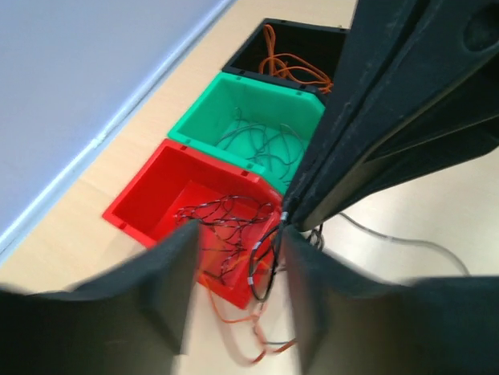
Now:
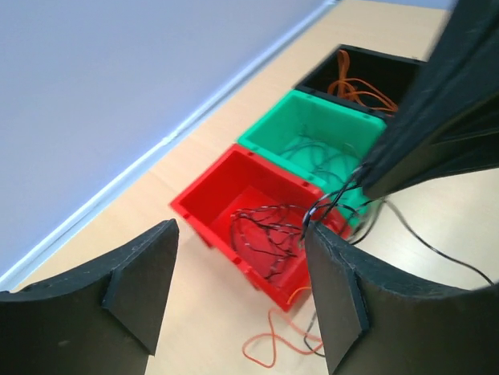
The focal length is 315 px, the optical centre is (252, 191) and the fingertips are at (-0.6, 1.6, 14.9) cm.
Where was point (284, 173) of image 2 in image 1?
[221, 164]
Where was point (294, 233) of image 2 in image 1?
[240, 226]
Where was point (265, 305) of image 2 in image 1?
[220, 307]
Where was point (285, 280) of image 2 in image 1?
[237, 277]
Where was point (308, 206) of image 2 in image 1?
[252, 195]
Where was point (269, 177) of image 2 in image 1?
[207, 170]
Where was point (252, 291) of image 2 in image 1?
[205, 295]
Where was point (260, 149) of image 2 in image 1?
[193, 142]
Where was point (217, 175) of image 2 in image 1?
[150, 176]
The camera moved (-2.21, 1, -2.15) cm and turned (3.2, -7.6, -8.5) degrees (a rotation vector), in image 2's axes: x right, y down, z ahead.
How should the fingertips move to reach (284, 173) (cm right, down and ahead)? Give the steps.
Same point in image 1: (221, 164)
Lens distortion: small
With the camera's turn undone = (221, 164) rotated by (-3.2, 7.6, 8.5) degrees = (266, 181)
Shift in x = 266 - 284 = -18 px
Pixels from centre = 266 - 252 = 14 px
Depth = (focal length × move right - pixels from centre × move ahead) / shift = (315 × (-2.21) - 14 × (-2.15)) / (-18) = (-696.15 - (-30.1)) / (-18) = -666.05 / (-18) = 37.0 cm
Right of the camera = (x - centre x) × depth / focal length = (284 - 252) × 37.0 / 315 = 3.8 cm
Down from the camera = (y - centre y) × depth / focal length = (173 - 191) × 37.0 / 315 = -2.1 cm
From the fingertips = (right, down, depth) - fingertips = (3.8, -2.1, 37.0) - (-0.6, 1.6, 14.9) = (4.4, -3.7, 22.1) cm
Would the fingertips close on that exact spot? no
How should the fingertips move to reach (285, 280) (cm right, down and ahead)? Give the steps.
Same point in image 1: (237, 277)
Lens distortion: small
With the camera's turn undone = (237, 277) rotated by (-3.2, 7.6, 8.5) degrees = (265, 296)
Shift in x = 265 - 285 = -20 px
Pixels from centre = 265 - 252 = 13 px
Depth = (focal length × move right - pixels from centre × move ahead) / shift = (315 × (-2.21) - 13 × (-2.15)) / (-20) = (-696.15 - (-27.95)) / (-20) = -668.2 / (-20) = 33.4 cm
Right of the camera = (x - centre x) × depth / focal length = (285 - 252) × 33.4 / 315 = 3.5 cm
Down from the camera = (y - centre y) × depth / focal length = (280 - 191) × 33.4 / 315 = 9.4 cm
From the fingertips = (right, down, depth) - fingertips = (3.5, 9.4, 33.4) - (-0.6, 1.6, 14.9) = (4.1, 7.8, 18.5) cm
Would the fingertips close on that exact spot? no
